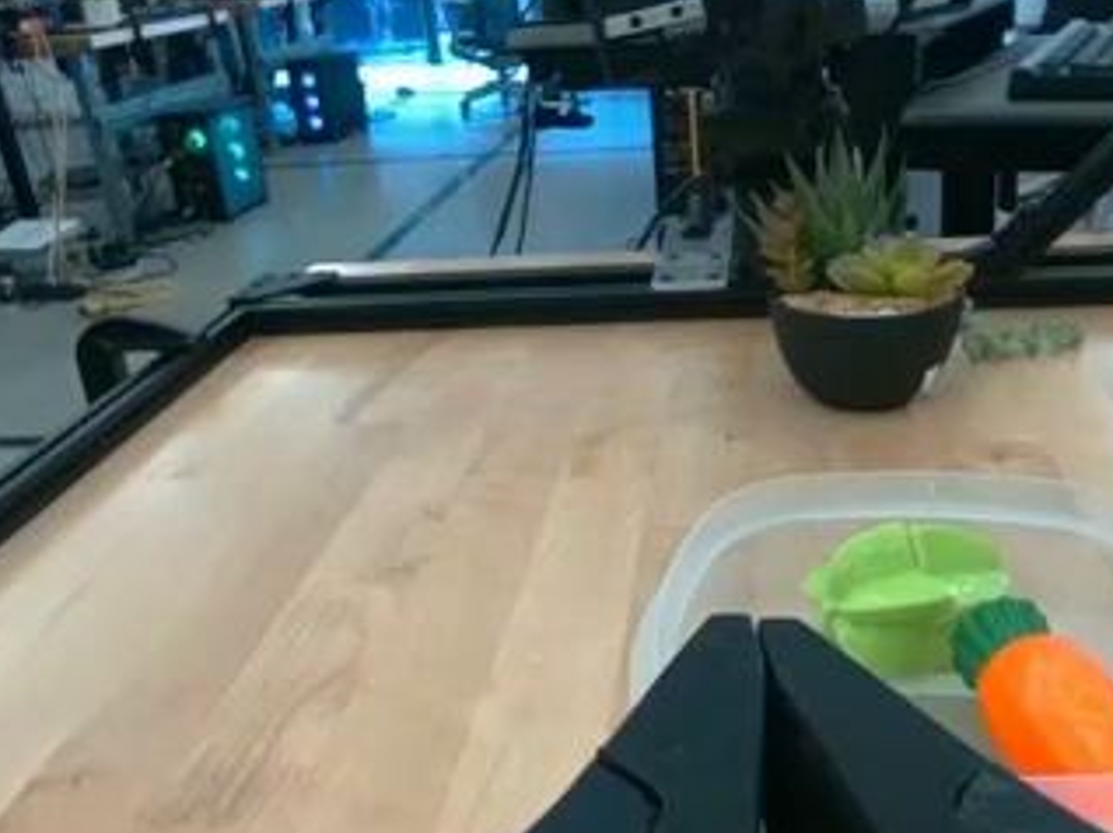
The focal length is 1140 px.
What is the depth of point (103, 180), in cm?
428.9
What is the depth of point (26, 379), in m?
3.328
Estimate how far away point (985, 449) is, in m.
0.545
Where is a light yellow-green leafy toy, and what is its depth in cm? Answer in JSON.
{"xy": [908, 575], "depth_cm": 36.1}
